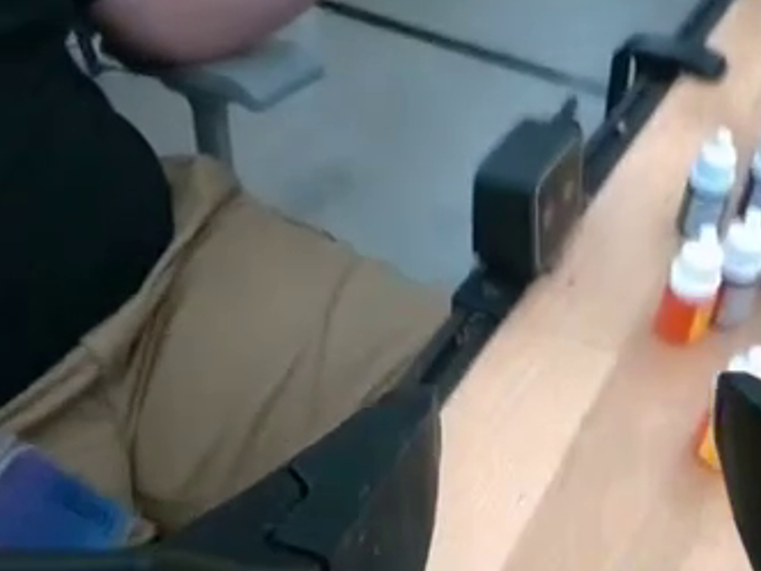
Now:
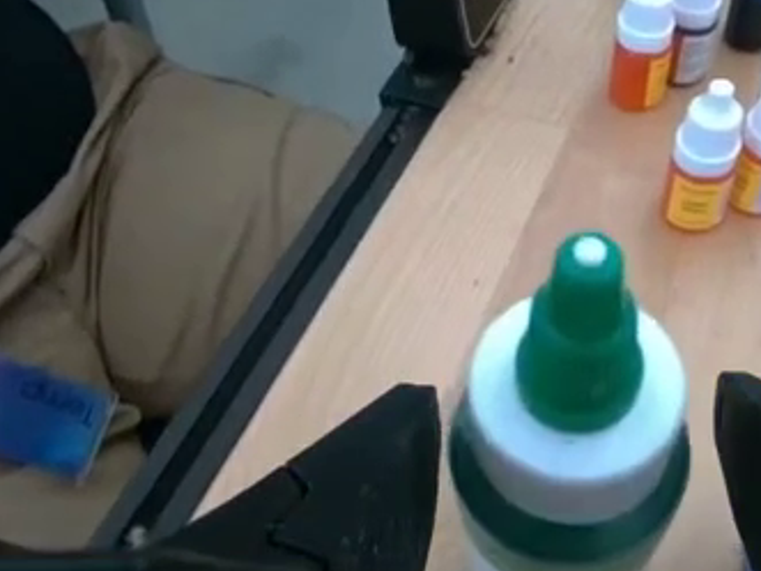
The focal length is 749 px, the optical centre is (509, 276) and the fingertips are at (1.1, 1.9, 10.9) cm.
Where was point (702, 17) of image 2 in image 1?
[746, 274]
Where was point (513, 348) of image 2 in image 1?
out of view
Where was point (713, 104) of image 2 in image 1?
[752, 359]
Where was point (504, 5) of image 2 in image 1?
[571, 229]
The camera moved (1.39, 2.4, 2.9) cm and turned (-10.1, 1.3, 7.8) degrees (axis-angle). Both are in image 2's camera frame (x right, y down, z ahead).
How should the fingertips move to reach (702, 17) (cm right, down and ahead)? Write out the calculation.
In image 1: (746, 274)
Lens distortion: small
Corrected for the turn = (746, 274) rotated by (10.1, -1.3, -7.8) degrees = (720, 110)
Shift in y = 110 − 17 = 93 px
Pixels from centre = 110 − 276 = -166 px
Depth = (focal length × move down − pixels from centre × move ahead) / shift = (749 × 2.4 − (-166) × 2.9) / 93 = (1797.6 − (-481.4)) / 93 = 2279 / 93 = 24.5 cm
Right of the camera = (x − centre x) × depth / focal length = (702 − 509) × 24.5 / 749 = 6.3 cm
Down from the camera = (y − centre y) × depth / focal length = (17 − 276) × 24.5 / 749 = -8.5 cm
Offset = (right, down, depth) − fingertips = (6.3, -8.5, 24.5) − (1.1, 1.9, 10.9) = (5.2, -10.4, 13.6) cm
Would the fingertips close on that exact spot? no
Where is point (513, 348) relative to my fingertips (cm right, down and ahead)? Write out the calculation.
In image 1: out of view, so can't triangulate
Estimated depth ≈ 9.1 cm
Right of the camera = (x − centre x) × depth / focal length = (513 − 509) × 9.1 / 749 = 0.0 cm
Down from the camera = (y − centre y) × depth / focal length = (348 − 276) × 9.1 / 749 = 0.9 cm
Offset = (right, down, depth) − fingertips = (0.0, 0.9, 9.1) − (1.1, 1.9, 10.9) = (-1.1, -1.0, -1.8) cm
Would the fingertips close on that exact spot? maybe
